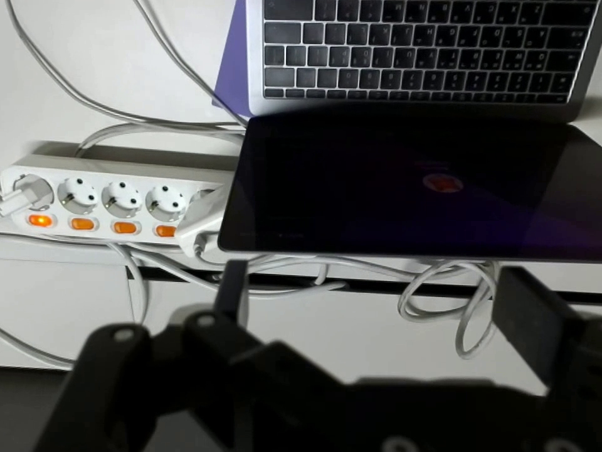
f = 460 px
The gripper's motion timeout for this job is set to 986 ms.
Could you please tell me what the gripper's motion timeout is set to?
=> The gripper's motion timeout is set to 986 ms.
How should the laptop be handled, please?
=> Gently, without pressing on the screen.
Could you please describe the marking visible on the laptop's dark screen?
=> There is a small reddish, rounded logo-like mark on the dark screen.
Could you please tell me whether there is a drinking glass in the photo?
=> No, there isn't.
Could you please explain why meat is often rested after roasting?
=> Resting helps the meat keep more of its juices when it is sliced.
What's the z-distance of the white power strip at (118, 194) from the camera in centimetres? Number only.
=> 45
